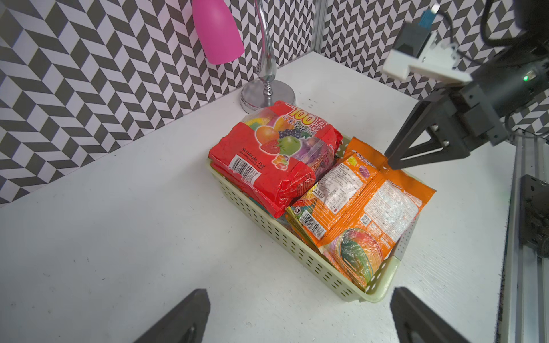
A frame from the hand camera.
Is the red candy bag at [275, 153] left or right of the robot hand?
Left.
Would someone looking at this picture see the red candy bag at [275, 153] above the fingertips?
Yes.
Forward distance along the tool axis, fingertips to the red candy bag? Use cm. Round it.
20 centimeters.
